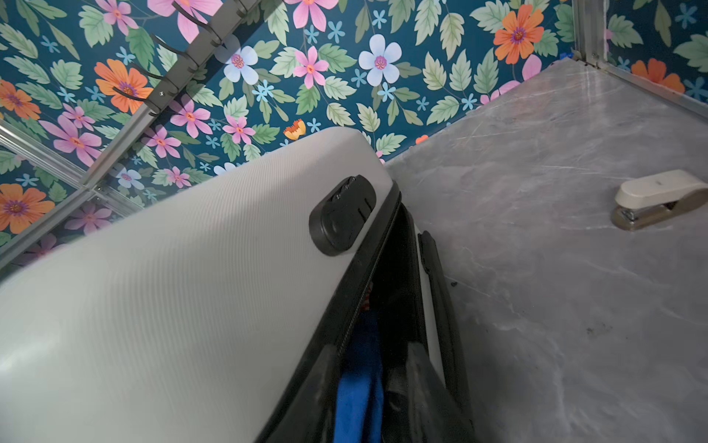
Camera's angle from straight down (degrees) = 57
